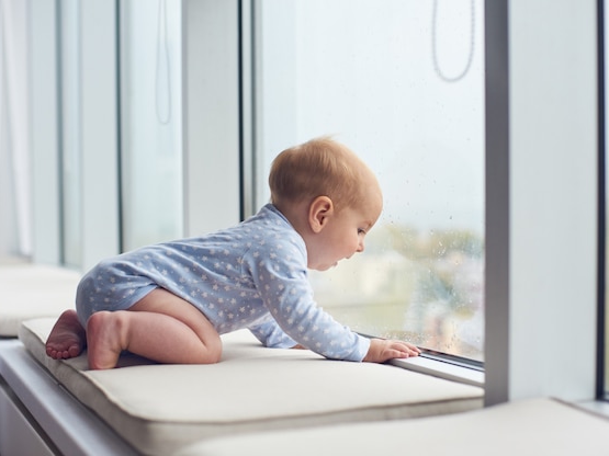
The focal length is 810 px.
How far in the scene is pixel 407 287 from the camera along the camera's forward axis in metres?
1.46

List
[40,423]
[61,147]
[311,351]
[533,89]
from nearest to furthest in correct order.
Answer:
[533,89] < [40,423] < [311,351] < [61,147]

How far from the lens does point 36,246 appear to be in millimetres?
3898

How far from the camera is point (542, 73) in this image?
0.94 meters

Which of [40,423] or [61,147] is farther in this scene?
[61,147]

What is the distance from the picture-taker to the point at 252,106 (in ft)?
6.79

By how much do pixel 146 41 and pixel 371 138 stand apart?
1397 mm

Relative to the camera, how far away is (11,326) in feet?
5.82

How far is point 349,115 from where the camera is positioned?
168 centimetres

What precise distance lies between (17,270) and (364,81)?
91.2 inches

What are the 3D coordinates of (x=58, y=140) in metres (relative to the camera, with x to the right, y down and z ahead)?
(-1.17, -0.42, 3.90)

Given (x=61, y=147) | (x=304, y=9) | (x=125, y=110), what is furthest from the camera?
(x=61, y=147)

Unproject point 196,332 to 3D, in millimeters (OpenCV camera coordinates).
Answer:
(-161, 157, 1221)

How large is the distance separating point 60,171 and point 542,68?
3.29m

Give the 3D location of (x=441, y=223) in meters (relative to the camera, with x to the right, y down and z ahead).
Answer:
(0.23, -0.01, 1.36)

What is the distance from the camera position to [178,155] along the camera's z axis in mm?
2501

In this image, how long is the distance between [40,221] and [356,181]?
2.93 metres

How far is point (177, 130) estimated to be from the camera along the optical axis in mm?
2497

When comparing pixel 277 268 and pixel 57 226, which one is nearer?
pixel 277 268

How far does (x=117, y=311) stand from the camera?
117cm

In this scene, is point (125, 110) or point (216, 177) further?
point (125, 110)

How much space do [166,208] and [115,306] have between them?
139cm

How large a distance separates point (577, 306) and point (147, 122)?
2028 millimetres
